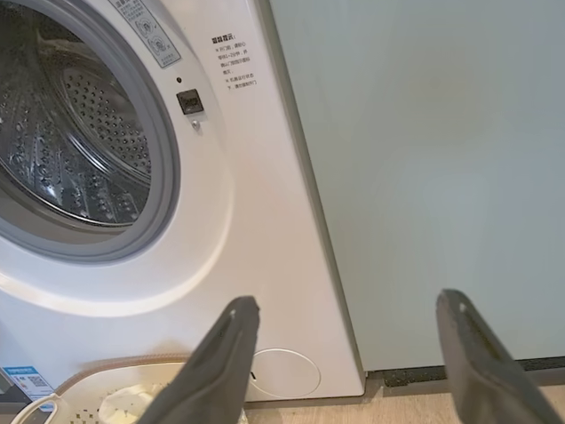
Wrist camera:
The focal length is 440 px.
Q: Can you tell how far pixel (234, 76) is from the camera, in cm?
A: 42.0 cm
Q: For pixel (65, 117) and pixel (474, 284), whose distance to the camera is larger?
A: pixel (65, 117)
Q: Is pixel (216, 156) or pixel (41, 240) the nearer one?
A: pixel (216, 156)
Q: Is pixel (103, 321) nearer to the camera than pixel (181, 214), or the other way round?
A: pixel (181, 214)
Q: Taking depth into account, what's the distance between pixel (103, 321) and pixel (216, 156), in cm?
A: 31.7 cm
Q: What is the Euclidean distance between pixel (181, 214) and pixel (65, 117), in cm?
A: 25.9 cm
